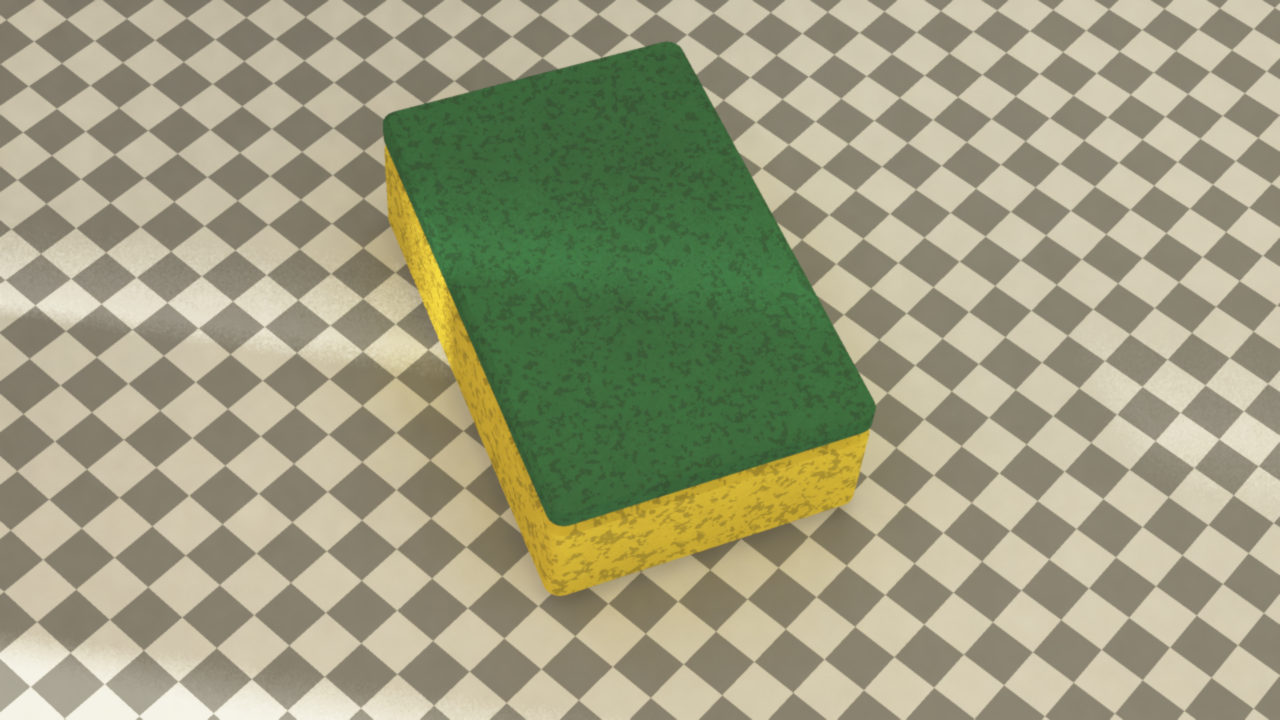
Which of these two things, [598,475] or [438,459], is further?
[438,459]

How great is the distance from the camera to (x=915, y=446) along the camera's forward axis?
0.384 meters

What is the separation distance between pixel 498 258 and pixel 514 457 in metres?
0.034

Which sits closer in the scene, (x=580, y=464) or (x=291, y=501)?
(x=580, y=464)

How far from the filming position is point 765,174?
0.418m

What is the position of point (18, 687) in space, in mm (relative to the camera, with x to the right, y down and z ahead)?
(-98, 52, 349)

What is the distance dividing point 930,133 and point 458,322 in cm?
11.0

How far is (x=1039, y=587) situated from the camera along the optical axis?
0.370m

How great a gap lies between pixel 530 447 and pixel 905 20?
0.476 ft

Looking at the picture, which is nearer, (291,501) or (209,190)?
(291,501)

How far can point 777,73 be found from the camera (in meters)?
0.433

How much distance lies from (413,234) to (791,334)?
0.231 ft

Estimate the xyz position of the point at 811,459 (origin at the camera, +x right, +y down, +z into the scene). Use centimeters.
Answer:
(2.8, 1.6, 35.7)

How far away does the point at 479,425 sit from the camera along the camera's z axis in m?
0.376

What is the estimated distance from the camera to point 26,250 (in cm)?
39.8

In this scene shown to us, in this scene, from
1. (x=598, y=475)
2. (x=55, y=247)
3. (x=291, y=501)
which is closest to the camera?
(x=598, y=475)

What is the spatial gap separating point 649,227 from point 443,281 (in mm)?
36

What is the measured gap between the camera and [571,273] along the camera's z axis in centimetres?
36.5

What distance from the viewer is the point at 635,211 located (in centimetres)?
37.3

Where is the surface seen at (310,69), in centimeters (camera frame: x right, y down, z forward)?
(-6.3, -5.6, 42.6)

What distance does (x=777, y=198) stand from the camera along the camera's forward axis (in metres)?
0.414

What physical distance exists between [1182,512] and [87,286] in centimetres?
19.6

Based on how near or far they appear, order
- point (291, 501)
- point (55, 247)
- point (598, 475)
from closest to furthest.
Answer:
1. point (598, 475)
2. point (291, 501)
3. point (55, 247)
